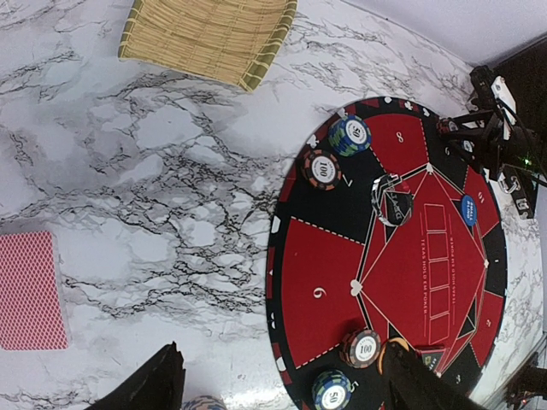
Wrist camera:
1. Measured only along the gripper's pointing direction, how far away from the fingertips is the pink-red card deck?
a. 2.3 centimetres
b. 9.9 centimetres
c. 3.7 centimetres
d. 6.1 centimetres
c. 3.7 centimetres
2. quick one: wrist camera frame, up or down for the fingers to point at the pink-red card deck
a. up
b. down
b. down
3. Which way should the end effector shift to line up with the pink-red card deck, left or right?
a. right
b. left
b. left
